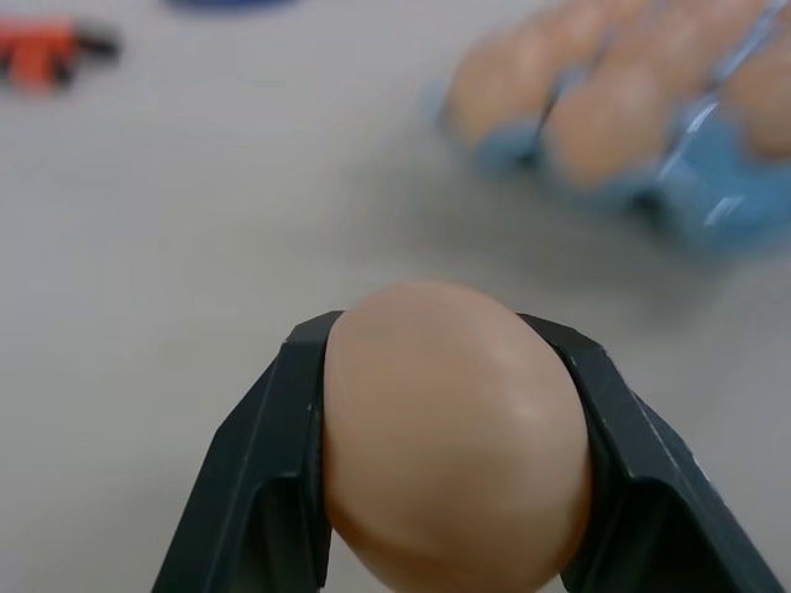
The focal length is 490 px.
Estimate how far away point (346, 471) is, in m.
0.061
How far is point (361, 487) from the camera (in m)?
0.060
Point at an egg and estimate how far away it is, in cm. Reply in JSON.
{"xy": [457, 456], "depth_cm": 5.7}
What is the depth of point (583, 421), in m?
0.064
